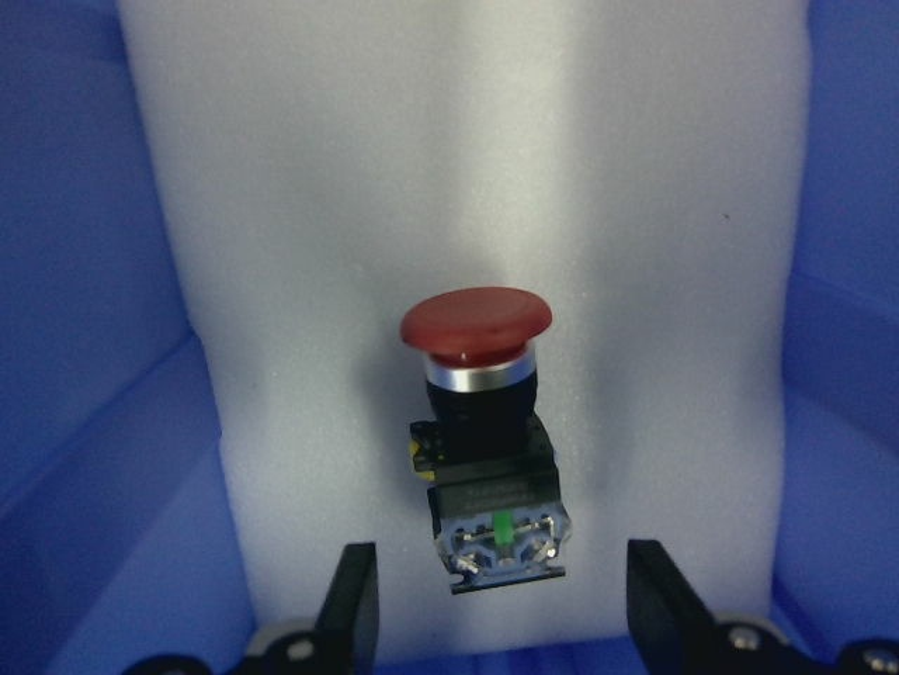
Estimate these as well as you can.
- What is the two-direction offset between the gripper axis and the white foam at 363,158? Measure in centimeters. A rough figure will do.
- It's 4 cm left and 10 cm up.
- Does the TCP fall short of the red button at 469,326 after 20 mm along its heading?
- Nope.
